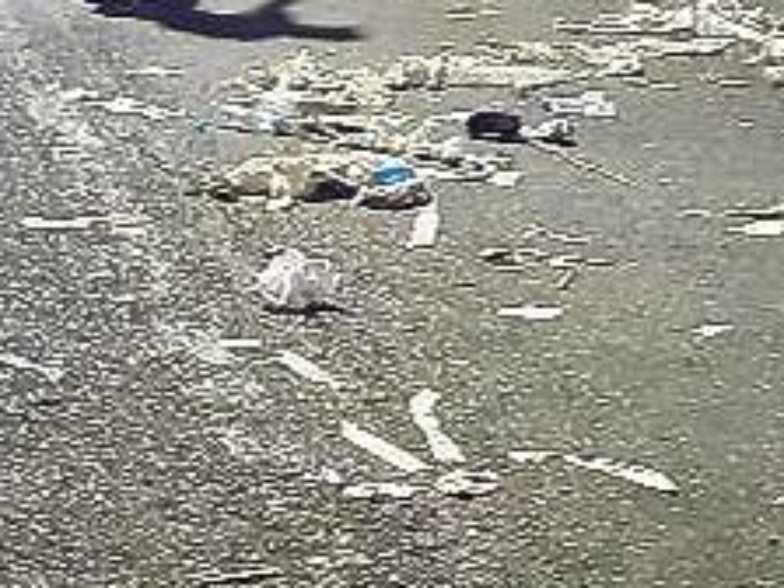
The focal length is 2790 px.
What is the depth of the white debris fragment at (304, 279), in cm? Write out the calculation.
Edge pixels: (256, 283), (340, 283)
Actual size ≈ 21.1 cm
Size in the image = 340 - 256 = 84 px
Distance from the camera = focal length × actual size / size in the image = 2790 × 21.1 / 84 = 700.8 cm
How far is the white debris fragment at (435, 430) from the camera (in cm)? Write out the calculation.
Edge pixels: (416, 393), (452, 467)
Actual size ≈ 17.3 cm
Size in the image = √((452 - 416)² + (467 - 393)²) = 82 px
Distance from the camera = focal length × actual size / size in the image = 2790 × 17.3 / 82 = 588.6 cm
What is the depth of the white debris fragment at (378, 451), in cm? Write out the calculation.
Edge pixels: (340, 428), (423, 473)
Actual size ≈ 19.4 cm
Size in the image = √((423 - 340)² + (473 - 428)²) = 94 px
Distance from the camera = focal length × actual size / size in the image = 2790 × 19.4 / 94 = 575.8 cm
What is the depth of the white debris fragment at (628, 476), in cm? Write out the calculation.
Edge pixels: (565, 458), (676, 488)
Actual size ≈ 23.2 cm
Size in the image = √((676 - 565)² + (488 - 458)²) = 115 px
Distance from the camera = focal length × actual size / size in the image = 2790 × 23.2 / 115 = 562.9 cm
